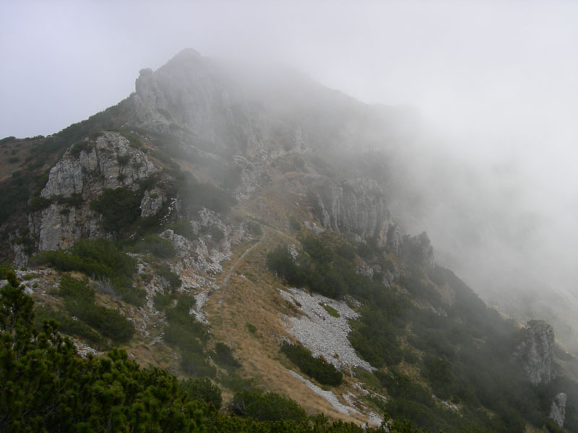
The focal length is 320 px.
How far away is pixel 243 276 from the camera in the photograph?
98.8 ft

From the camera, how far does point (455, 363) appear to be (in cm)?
3434

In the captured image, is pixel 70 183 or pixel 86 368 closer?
pixel 86 368

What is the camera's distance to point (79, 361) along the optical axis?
7.22 meters

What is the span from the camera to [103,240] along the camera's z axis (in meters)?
24.5

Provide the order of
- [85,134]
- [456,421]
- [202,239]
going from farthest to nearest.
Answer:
[85,134]
[202,239]
[456,421]

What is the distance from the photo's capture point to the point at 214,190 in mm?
40656

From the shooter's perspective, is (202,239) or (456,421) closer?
(456,421)

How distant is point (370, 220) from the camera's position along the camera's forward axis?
6128 centimetres

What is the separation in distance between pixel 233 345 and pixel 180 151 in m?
36.2

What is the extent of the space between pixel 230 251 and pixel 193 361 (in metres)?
19.0

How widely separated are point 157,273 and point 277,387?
12.3 meters

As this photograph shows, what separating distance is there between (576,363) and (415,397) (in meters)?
43.2

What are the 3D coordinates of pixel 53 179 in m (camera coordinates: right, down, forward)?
(-28.55, -4.52, 38.25)

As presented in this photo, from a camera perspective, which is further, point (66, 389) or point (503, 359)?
point (503, 359)

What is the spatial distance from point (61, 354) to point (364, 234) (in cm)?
5618

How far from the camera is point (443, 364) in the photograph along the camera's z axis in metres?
31.7

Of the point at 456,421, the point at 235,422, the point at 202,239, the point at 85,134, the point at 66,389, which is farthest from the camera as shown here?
the point at 85,134

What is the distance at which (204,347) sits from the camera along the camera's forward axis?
746 inches

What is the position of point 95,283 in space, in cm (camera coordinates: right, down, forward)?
(-1112, 384, 1812)

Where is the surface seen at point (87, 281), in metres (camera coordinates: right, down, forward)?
(-11.47, 3.67, 17.89)

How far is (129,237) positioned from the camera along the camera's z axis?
31.6 m

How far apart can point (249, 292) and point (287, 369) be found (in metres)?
9.15
